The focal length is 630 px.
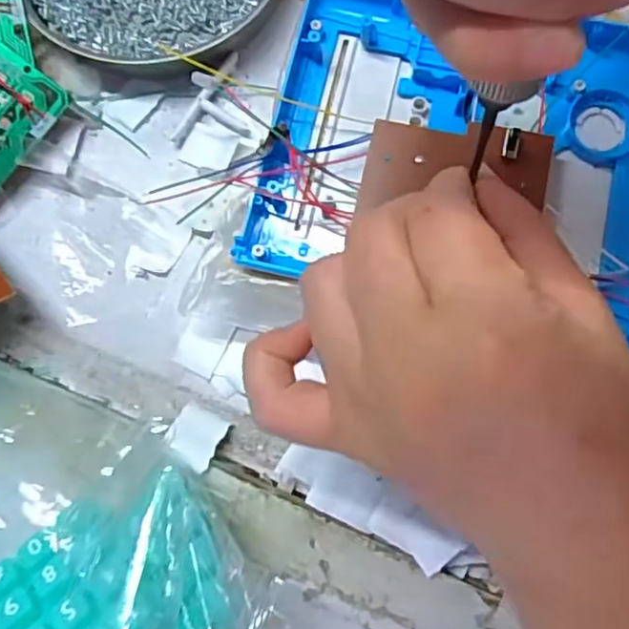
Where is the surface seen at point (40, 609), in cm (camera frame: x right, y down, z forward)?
(-9.5, 10.1, 24.0)

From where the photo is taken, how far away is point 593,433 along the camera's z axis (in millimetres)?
156

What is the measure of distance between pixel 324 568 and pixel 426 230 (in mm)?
152

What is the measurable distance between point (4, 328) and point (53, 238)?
0.045m

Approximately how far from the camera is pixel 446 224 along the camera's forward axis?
163mm

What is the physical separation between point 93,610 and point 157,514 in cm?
3.6

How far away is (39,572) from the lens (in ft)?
0.807

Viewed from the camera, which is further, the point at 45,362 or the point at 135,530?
the point at 45,362

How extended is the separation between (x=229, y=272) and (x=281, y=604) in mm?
127

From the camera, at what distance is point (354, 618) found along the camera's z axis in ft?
0.828

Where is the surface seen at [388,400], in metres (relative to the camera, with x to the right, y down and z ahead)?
(0.019, 0.021, 0.165)

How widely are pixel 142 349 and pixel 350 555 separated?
122 mm

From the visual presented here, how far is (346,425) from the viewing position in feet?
0.583

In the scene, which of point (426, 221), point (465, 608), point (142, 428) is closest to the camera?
point (426, 221)

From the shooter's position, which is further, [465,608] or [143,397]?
[143,397]

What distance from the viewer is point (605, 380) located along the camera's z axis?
0.157 m

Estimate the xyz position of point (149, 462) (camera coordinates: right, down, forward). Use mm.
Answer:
(-67, 59, 272)

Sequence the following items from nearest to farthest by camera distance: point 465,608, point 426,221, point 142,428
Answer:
point 426,221 < point 465,608 < point 142,428

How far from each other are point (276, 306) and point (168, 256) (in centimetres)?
6.4

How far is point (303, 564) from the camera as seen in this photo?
257 mm

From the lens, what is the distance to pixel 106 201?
29.6cm

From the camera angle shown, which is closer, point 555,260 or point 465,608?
point 555,260

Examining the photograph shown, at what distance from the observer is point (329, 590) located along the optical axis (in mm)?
255
